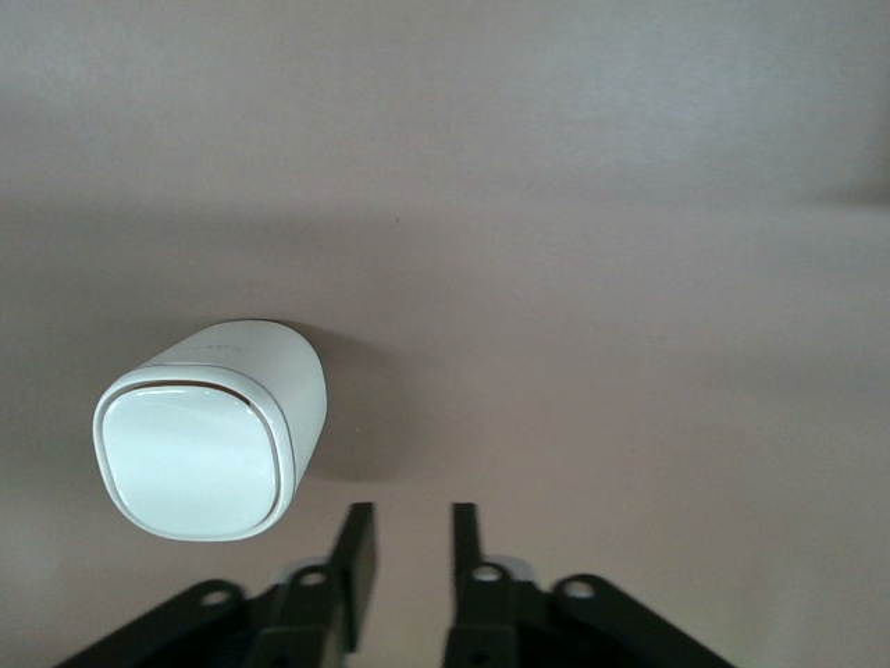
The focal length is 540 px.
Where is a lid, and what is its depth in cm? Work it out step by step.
Pixel: (187, 451)
Opposite edges: (100, 461), (277, 461)
Size in the image = 277 - 100 = 177 px
Actual size ≈ 11.9 cm
Distance = focal length × actual size / size in the image = 540 × 11.9 / 177 = 36.3 cm
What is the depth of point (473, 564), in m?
0.117
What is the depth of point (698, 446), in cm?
49.3
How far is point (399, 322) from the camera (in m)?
0.463
